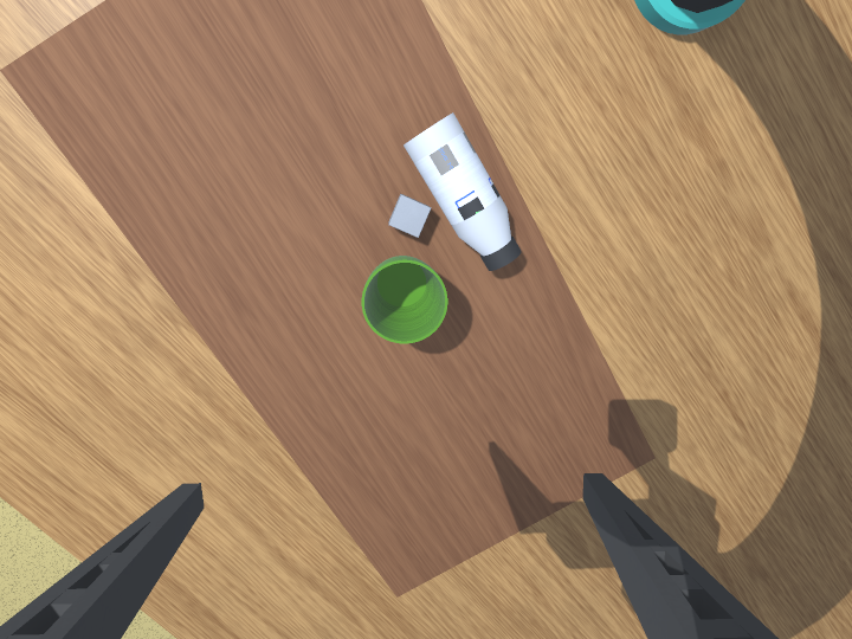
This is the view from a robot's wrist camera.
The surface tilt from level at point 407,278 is 0°.
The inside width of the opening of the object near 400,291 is 5.7 cm.
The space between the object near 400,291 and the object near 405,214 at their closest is 1.5 cm.
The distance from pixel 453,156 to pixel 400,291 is 12.0 cm.
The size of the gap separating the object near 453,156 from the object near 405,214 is 0.6 cm.
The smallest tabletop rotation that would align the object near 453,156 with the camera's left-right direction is 58°.
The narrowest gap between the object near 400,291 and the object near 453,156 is 3.3 cm.
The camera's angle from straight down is 16°.
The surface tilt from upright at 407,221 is 90°.
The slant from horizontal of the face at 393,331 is 86°.
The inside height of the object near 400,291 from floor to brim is 6.9 cm.
